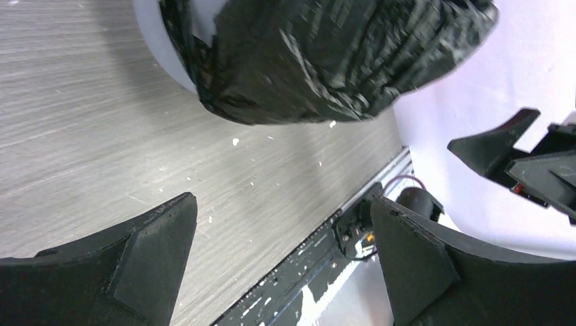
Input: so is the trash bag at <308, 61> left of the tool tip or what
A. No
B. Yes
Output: A. No
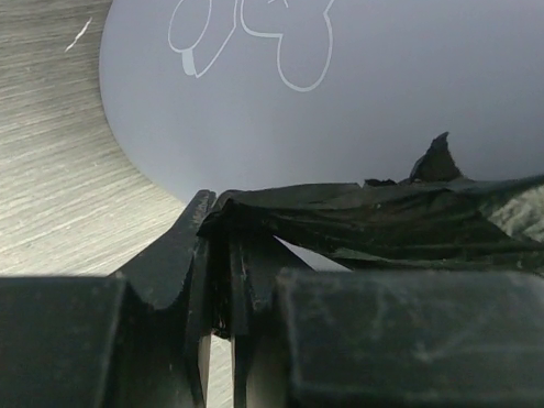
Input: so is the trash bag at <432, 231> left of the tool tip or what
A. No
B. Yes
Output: A. No
